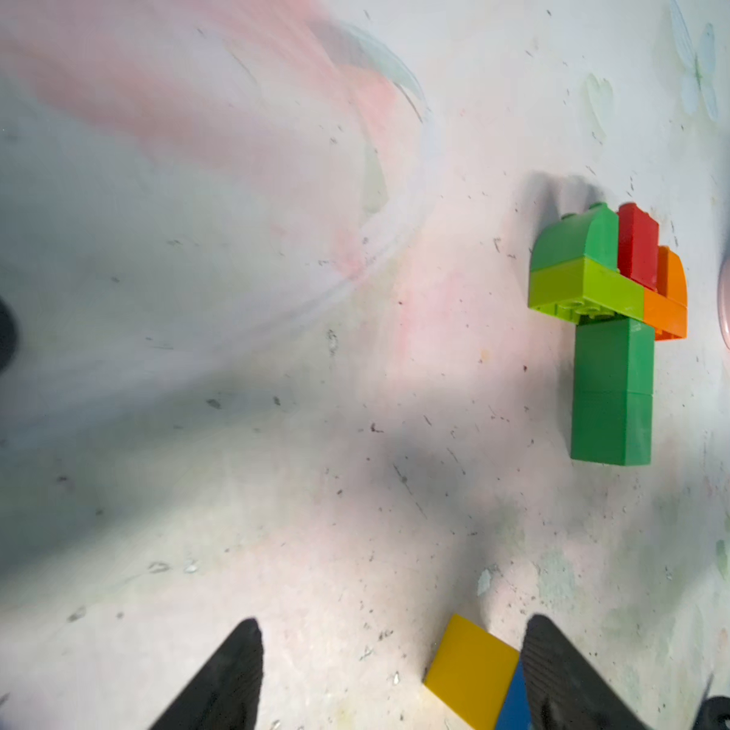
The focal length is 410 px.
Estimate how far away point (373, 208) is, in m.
0.166
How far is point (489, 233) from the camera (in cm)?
20.7
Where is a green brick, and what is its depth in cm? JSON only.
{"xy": [615, 345], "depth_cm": 23.1}
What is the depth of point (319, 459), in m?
0.153
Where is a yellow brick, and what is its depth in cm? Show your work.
Pixel: (474, 665)
Opposite edges: (434, 659), (507, 690)
Span in the image = √((507 - 434)² + (690 - 659)²) = 79 px
Physical span ≈ 3.5 cm
Distance from the camera = focal length · physical span / span in the image = 410 · 3.5 / 79 = 18.2 cm
